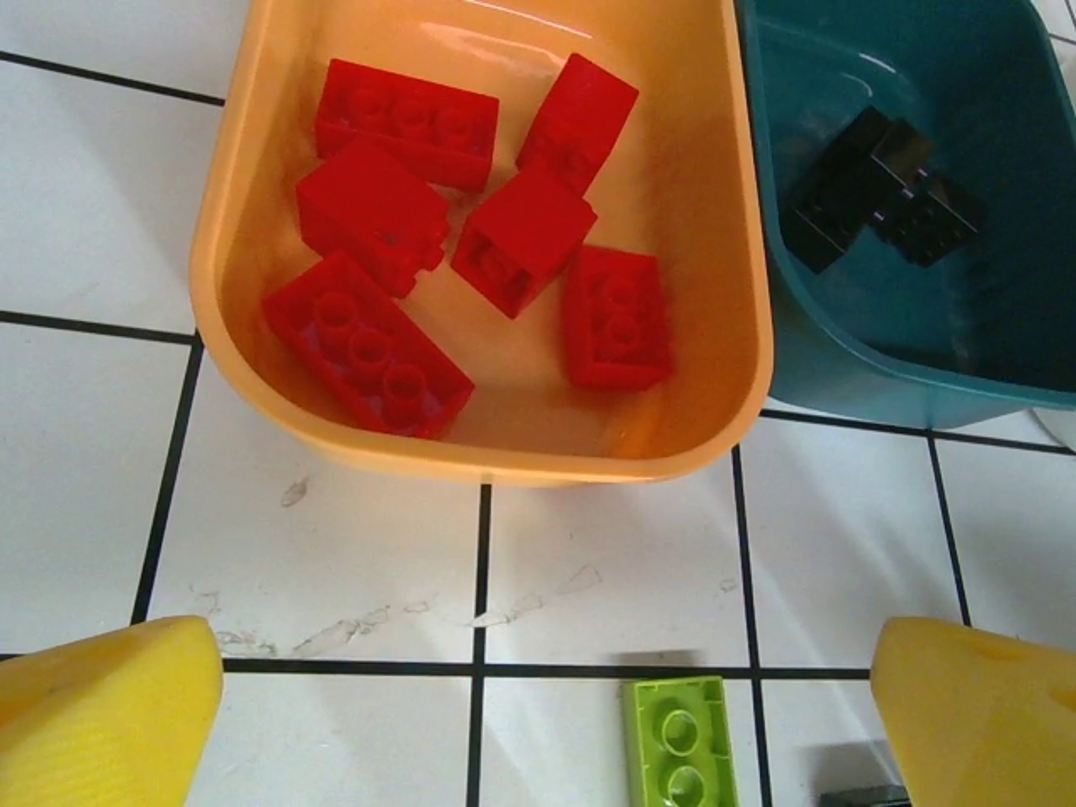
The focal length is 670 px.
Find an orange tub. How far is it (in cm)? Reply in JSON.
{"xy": [675, 194], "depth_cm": 26.4}
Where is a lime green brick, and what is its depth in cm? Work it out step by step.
Pixel: (675, 718)
Endpoints: (627, 748), (729, 740)
Size in pixels = √((729 - 627)² + (748 - 740)²) = 102 px
True size ≈ 3.4 cm
Distance = focal length × true size / size in pixels = 670 × 3.4 / 102 = 22.3 cm
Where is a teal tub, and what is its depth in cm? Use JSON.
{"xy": [965, 340], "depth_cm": 31.0}
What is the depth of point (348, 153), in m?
0.220
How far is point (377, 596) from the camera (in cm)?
20.9
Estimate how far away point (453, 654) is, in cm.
20.9
